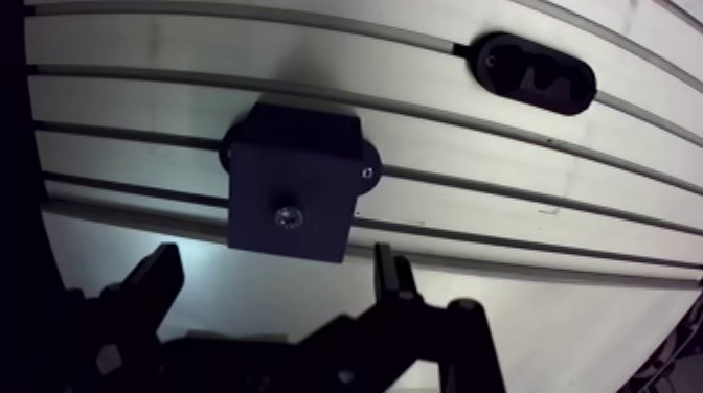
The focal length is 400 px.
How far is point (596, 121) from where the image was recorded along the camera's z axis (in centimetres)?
27.6

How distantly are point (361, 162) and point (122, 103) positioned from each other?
7.49 inches

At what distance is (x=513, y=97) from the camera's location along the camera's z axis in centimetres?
25.3

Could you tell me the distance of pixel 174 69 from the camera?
0.822 ft

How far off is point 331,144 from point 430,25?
10.6 cm

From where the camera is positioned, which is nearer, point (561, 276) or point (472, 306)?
point (472, 306)

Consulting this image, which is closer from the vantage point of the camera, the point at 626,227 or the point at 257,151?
the point at 257,151

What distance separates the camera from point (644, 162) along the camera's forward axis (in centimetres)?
29.5

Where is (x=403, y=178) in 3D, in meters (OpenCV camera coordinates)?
(0.043, -0.022, 0.304)

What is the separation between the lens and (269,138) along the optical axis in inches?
8.75

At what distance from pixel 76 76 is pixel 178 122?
9.7cm

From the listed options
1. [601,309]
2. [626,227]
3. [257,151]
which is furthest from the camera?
[601,309]

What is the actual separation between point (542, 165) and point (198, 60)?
27.4 centimetres

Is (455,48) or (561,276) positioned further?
(561,276)

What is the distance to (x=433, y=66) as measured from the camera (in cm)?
25.7

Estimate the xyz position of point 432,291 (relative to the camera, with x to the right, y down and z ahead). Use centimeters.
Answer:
(7.7, 7.6, 35.4)

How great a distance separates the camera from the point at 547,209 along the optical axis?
12.65 inches

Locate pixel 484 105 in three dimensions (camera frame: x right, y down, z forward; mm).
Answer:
(99, -74, 271)

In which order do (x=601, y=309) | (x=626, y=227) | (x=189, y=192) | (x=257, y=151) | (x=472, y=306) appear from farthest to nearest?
(x=601, y=309) → (x=626, y=227) → (x=189, y=192) → (x=257, y=151) → (x=472, y=306)

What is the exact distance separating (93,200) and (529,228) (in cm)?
39.1

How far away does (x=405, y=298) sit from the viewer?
0.124 metres

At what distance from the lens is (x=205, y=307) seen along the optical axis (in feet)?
1.185

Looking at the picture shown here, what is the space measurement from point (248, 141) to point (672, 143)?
14.58 inches
